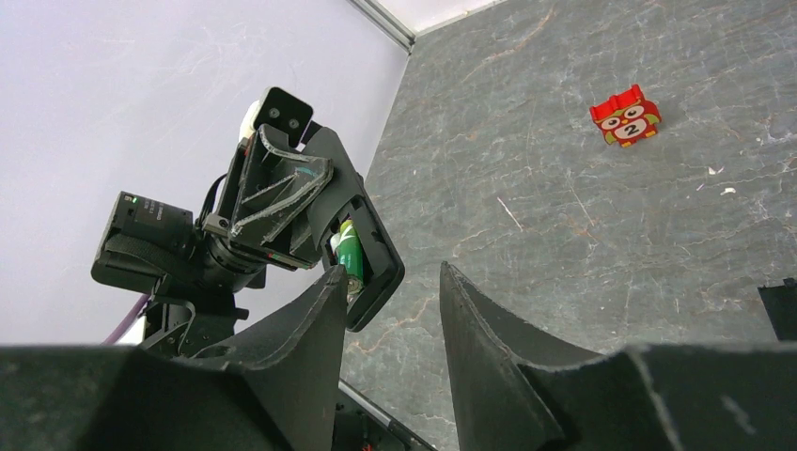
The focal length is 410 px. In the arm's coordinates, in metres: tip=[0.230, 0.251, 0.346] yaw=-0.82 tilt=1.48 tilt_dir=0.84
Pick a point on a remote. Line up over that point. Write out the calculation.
Remote: at (371, 254)
Where the gripper would land: (677, 388)
Gap right in the image ≈ -0.016 m
Gap up in the image ≈ 0.015 m
Image right, in the arm's axes = (cos(yaw), sin(yaw)) = (cos(-0.82), sin(-0.82)) = (0.682, -0.731)
Image up, in the arm's axes = (-sin(yaw), cos(yaw)) = (0.731, 0.682)
Move = gap right · image right + gap up · image up = -0.016 · (0.682, -0.731) + 0.015 · (0.731, 0.682) = (0.000, 0.022) m
New position = tip + move = (0.230, 0.251) + (0.000, 0.022) = (0.230, 0.273) m
Distance to move = √(0.000² + 0.022²) = 0.022 m
Lined up before moving (within 0.02 m)? 0.022 ≥ 0.02, so no
